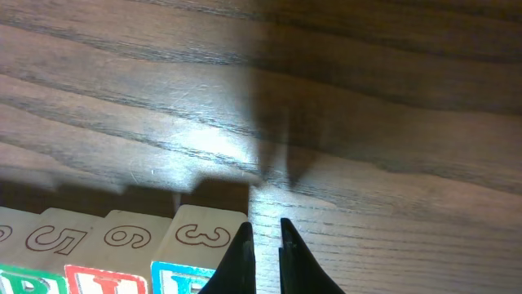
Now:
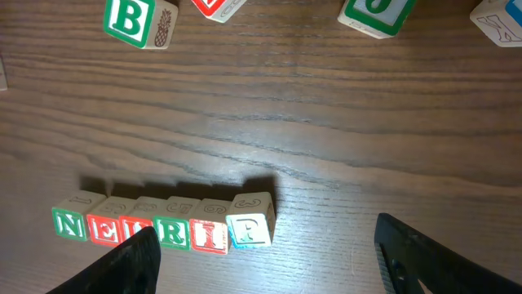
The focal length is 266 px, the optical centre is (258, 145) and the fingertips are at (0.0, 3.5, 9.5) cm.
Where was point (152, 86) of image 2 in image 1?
out of view
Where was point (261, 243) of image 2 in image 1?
out of view
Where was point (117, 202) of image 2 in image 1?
out of view
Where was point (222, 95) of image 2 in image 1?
out of view
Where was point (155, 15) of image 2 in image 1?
out of view
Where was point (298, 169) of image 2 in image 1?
[285, 172]
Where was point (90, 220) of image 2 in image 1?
out of view
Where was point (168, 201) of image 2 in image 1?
[39, 220]
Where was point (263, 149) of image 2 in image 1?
[214, 127]
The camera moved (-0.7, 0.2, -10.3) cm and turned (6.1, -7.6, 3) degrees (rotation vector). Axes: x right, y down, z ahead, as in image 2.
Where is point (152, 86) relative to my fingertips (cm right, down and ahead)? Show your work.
Same point in image 1: out of view, so can't triangulate
Depth by eye: about 20.2 cm
Right of the camera = (x - centre x) * depth / focal length = (152 - 258) * 20.2 / 266 = -8.0 cm
Down from the camera = (y - centre y) * depth / focal length = (86 - 145) * 20.2 / 266 = -4.5 cm
From the fingertips = (right, down, depth) - fingertips = (-8.0, -4.5, 20.2) - (0.0, 3.5, 9.5) = (-8.0, -8.0, 10.7) cm
Between the fingers? no
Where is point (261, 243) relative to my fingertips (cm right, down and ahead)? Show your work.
Same point in image 1: out of view, so can't triangulate
Depth by eye: about 19.6 cm
Right of the camera = (x - centre x) * depth / focal length = (261 - 258) * 19.6 / 266 = 0.2 cm
Down from the camera = (y - centre y) * depth / focal length = (243 - 145) * 19.6 / 266 = 7.2 cm
From the fingertips = (right, down, depth) - fingertips = (0.2, 7.2, 19.6) - (0.0, 3.5, 9.5) = (0.2, 3.7, 10.1) cm
Between the fingers? no
